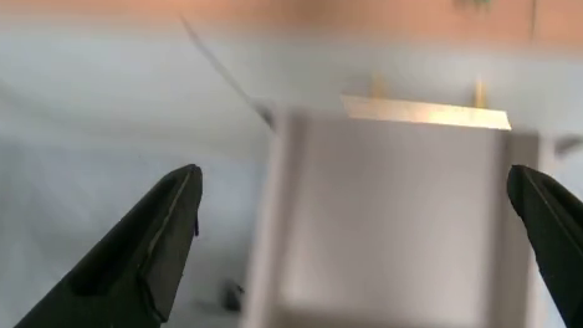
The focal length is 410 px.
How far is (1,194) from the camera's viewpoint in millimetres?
1139

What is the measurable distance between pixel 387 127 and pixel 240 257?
56.6 centimetres

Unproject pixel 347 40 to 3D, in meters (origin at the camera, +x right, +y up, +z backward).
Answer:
(0.036, 0.078, -0.259)

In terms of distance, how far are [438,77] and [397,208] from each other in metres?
0.34

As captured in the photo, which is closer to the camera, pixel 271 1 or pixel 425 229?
pixel 271 1

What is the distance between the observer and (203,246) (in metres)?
1.06

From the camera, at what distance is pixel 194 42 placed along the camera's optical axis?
327mm

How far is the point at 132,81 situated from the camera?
453 millimetres

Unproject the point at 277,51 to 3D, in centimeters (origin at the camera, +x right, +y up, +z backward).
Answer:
(-1.0, 8.6, -31.9)

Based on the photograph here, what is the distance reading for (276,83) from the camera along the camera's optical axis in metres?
0.39

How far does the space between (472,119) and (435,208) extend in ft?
0.93

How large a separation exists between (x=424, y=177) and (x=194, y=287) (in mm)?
685

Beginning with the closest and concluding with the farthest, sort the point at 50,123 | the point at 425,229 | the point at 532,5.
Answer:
the point at 532,5, the point at 425,229, the point at 50,123

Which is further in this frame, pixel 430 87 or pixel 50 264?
pixel 50 264

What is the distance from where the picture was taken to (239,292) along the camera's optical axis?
99.8 centimetres

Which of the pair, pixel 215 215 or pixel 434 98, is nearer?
pixel 434 98

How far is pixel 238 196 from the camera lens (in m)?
1.06

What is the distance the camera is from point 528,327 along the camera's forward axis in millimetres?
438

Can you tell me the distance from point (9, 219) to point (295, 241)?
93.3 cm

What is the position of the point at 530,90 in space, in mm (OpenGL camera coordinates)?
(191, 60, -311)

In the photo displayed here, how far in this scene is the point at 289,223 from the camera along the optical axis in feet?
2.03

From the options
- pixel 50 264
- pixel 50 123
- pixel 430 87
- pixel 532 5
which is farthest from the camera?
pixel 50 264

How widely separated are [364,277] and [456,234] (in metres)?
0.16
